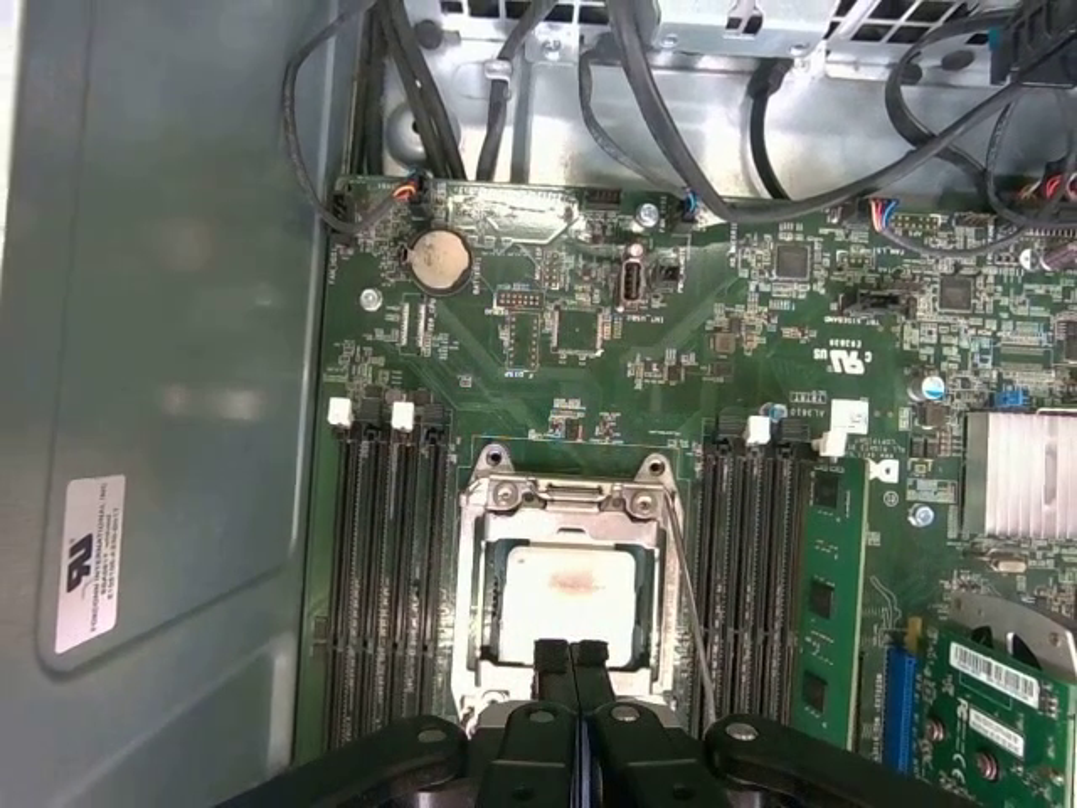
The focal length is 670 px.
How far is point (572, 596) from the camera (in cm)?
22.1
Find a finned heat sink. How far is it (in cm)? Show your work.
Pixel: (1020, 473)
Opposite edges: (1018, 413), (1018, 537)
Size in the image = 537 − 413 = 124 px
Physical size ≈ 4.2 cm
Depth = focal length × physical size ÷ size in the image = 670 × 4.2 ÷ 124 = 22.7 cm
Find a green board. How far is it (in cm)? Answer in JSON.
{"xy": [556, 337], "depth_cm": 23.2}
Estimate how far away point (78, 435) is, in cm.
11.4
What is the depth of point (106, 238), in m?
0.12
